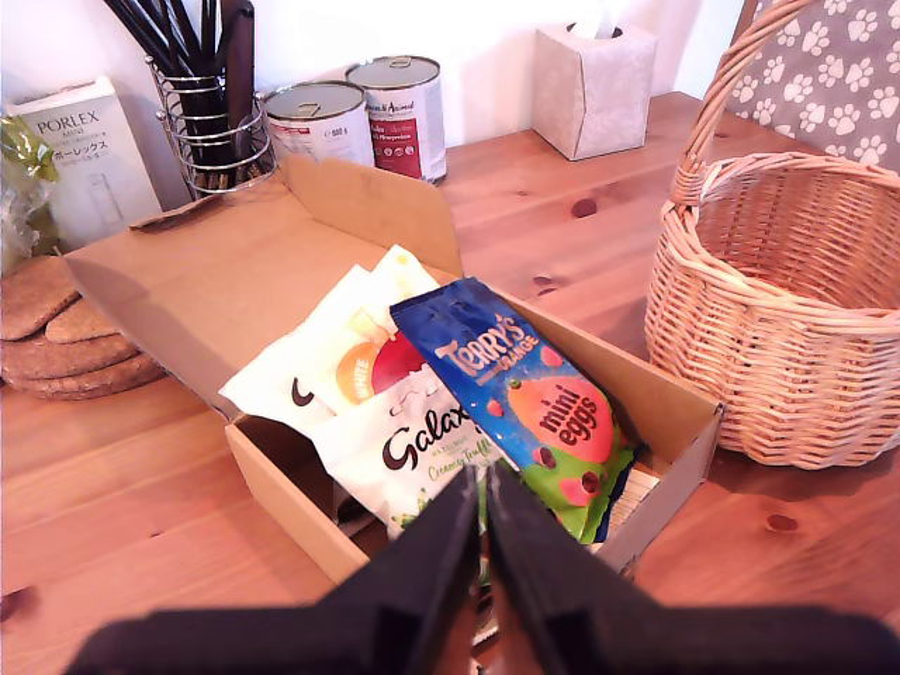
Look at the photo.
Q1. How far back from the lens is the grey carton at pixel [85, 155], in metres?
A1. 0.57 m

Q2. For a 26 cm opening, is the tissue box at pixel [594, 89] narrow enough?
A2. yes

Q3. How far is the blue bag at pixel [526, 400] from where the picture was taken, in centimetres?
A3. 36 cm

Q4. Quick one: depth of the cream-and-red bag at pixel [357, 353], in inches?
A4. 15 in

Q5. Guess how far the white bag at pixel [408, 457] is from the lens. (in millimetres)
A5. 343 mm

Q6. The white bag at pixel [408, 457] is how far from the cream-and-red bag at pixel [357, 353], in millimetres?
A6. 72 mm

